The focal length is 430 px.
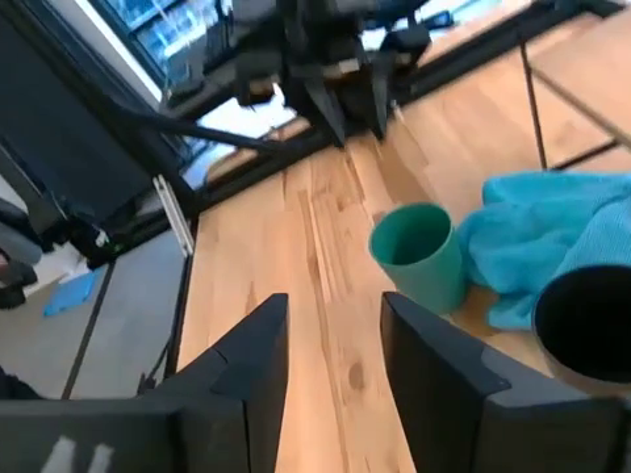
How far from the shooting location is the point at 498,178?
489 millimetres

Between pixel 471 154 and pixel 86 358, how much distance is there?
235.8 cm

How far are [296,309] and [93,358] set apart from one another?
212.3 centimetres

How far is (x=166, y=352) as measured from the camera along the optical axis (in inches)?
23.58

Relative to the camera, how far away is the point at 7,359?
268.7 centimetres

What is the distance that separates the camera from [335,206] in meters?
0.64

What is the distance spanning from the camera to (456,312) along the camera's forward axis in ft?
1.41

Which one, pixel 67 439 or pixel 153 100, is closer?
pixel 67 439

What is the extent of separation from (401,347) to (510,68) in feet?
2.29

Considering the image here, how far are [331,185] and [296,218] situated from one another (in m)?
0.08

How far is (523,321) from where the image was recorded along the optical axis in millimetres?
372

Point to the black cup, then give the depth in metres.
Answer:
(614, 327), 0.283 metres

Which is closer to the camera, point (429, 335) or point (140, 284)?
point (429, 335)

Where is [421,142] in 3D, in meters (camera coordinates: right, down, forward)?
(0.159, -0.142, 0.646)

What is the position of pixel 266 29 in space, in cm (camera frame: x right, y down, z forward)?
(-12.9, -53.7, 108.9)

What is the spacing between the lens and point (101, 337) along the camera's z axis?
2327 mm

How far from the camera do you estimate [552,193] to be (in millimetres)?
447

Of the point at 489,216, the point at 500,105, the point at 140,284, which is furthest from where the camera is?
the point at 140,284
